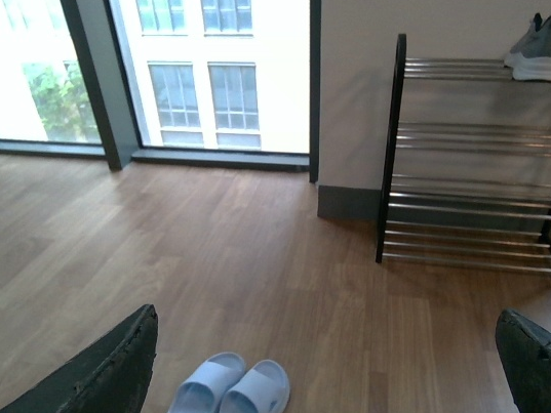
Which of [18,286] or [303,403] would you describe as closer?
[303,403]

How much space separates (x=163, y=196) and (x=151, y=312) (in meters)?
1.443

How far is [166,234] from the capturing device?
4.162ft

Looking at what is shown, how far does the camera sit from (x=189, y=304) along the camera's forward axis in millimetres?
991

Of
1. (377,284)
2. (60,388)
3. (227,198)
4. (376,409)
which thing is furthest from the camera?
(227,198)

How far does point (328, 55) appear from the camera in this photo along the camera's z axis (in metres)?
1.113

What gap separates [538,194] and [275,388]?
96.7 centimetres

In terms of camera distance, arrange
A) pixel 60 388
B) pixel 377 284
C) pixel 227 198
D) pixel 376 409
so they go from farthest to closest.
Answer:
pixel 227 198 > pixel 377 284 > pixel 376 409 > pixel 60 388

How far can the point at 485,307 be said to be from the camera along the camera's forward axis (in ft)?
3.078

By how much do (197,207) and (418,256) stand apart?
2.409 feet

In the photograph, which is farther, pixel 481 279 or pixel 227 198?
pixel 227 198

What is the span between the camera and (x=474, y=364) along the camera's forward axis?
2.641 ft

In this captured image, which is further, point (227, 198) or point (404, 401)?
point (227, 198)

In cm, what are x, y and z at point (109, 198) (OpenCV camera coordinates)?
(-59.2, -2.8, 148.5)

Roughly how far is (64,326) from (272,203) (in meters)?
0.730

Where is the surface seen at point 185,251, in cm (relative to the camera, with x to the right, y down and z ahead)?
(-25.8, 13.1, 118.3)

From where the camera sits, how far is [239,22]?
164.7 cm

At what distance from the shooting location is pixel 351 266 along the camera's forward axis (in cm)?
109.2

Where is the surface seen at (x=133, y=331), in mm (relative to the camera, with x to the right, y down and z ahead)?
(-30, 26, 86)

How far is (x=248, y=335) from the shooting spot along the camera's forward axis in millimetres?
897

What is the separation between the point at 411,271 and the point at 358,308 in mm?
216

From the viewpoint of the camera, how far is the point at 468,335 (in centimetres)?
86.6

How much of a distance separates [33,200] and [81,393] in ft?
5.422
